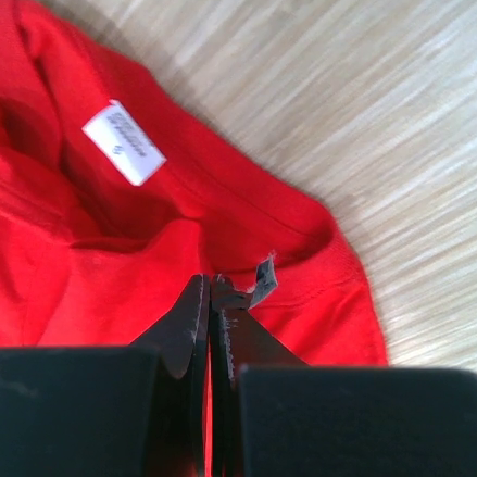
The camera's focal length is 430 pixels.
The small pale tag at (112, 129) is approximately 15 millimeters in width.
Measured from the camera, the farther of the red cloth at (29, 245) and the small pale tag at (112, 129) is the red cloth.
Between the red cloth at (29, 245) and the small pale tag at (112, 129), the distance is 109 millimeters.
